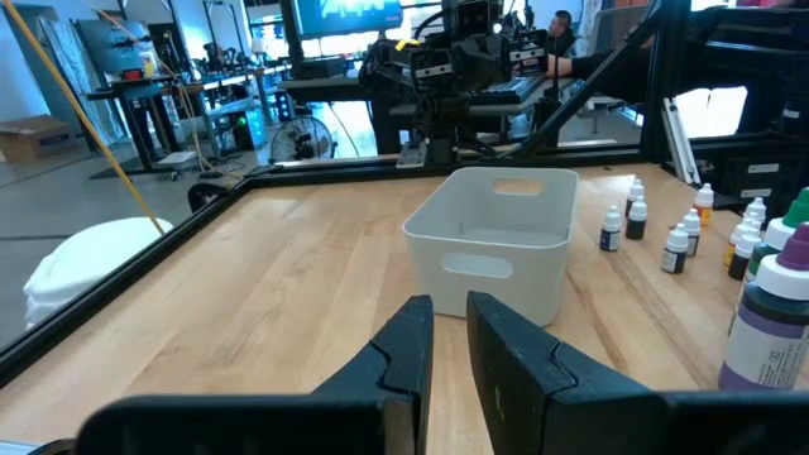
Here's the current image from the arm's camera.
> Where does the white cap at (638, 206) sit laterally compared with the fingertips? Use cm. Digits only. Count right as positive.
+25
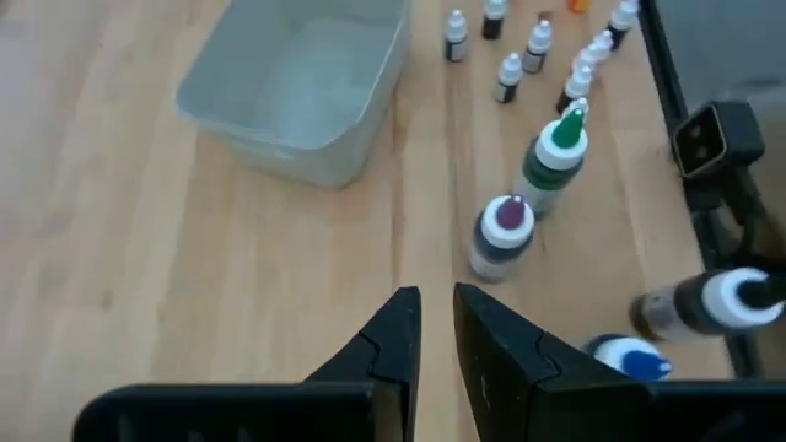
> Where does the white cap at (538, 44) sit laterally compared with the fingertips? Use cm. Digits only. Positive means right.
+11
